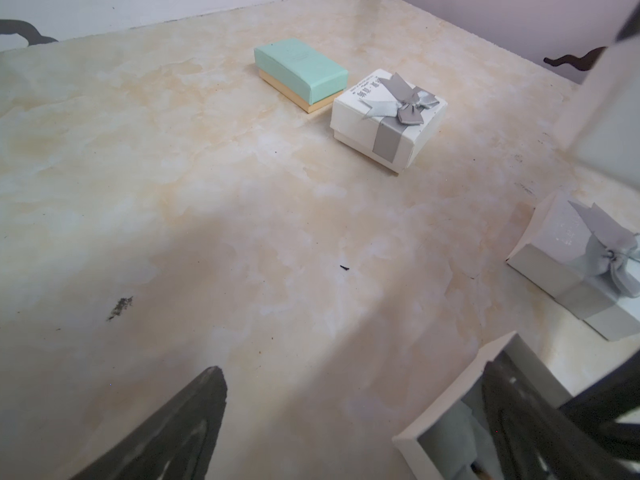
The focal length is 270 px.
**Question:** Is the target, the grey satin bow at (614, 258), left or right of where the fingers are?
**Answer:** right

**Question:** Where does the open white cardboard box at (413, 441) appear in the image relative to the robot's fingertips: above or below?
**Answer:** below

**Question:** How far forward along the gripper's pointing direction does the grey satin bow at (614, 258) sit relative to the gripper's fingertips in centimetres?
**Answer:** 8.7cm

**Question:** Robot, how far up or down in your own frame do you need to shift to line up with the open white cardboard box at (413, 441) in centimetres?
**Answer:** 3.7cm down

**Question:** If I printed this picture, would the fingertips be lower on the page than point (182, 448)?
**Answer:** no

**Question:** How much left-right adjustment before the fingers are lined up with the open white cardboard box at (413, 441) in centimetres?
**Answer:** 2.6cm to the right

